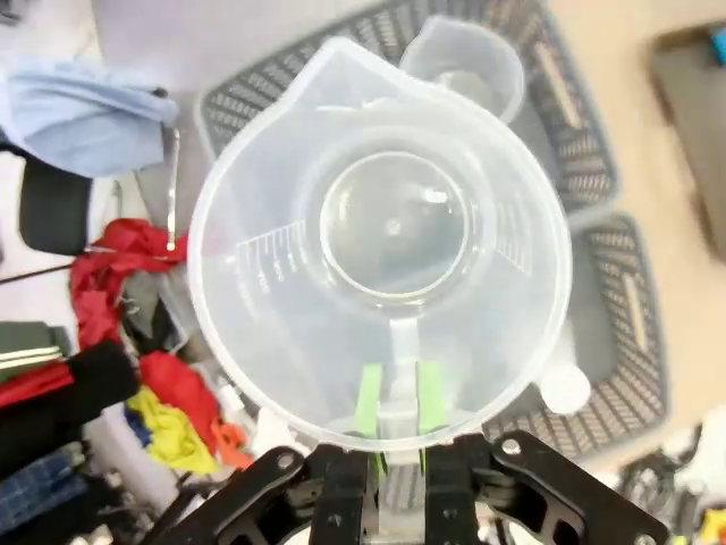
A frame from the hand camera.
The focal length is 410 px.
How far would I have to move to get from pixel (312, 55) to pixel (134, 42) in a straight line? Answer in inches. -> About 65.2 inches, straight-line.
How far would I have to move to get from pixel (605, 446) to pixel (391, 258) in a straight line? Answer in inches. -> About 12.1 inches, straight-line.
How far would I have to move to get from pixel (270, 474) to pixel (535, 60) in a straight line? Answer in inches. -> About 15.4 inches, straight-line.
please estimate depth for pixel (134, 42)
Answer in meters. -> That's 1.380 meters.
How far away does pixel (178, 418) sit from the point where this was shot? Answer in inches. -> Roughly 51.8 inches from the viewpoint.
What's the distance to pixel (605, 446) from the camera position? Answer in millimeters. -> Looks like 324 millimeters.
